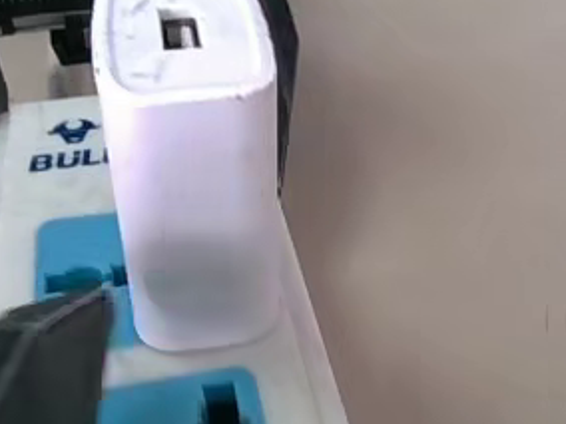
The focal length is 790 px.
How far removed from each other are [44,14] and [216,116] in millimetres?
128

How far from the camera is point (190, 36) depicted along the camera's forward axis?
11.8 centimetres

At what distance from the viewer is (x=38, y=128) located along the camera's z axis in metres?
0.170

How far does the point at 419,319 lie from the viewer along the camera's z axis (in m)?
0.162

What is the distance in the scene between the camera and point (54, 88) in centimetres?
23.7

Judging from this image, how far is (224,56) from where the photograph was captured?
11.3cm

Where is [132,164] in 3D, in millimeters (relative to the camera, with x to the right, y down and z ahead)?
(-21, -7, 110)

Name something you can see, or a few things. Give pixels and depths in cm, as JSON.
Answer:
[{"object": "white charger", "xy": [184, 164], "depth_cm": 11.0}]

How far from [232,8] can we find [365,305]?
2.87 inches

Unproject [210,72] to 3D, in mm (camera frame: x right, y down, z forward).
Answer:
(-10, -19, 110)

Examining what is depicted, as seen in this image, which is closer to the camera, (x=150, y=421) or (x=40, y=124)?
(x=150, y=421)

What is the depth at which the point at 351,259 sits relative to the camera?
0.588ft

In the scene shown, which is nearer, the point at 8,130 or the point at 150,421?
the point at 150,421

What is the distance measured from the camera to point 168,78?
0.108m

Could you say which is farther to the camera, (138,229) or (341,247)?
(341,247)

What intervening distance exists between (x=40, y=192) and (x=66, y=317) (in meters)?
0.075

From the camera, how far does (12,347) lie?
0.074m

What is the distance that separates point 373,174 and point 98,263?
8.4 centimetres
